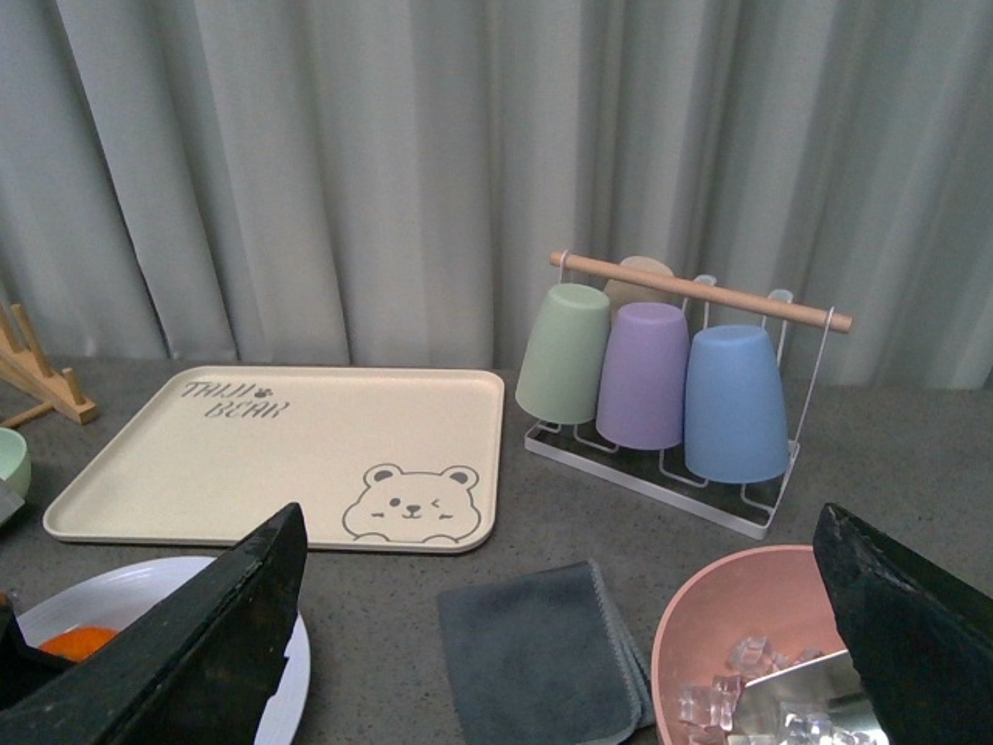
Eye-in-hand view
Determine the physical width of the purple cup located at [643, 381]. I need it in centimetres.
It's about 6.5 centimetres across.

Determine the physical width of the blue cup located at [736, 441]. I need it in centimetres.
It's about 7.0 centimetres across.

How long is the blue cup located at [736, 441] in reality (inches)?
4.6 inches.

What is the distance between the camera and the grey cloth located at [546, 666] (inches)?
About 15.5 inches.

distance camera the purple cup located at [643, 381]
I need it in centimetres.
Depth: 48.6 centimetres.

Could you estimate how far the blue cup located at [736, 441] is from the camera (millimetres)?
That's 455 millimetres.

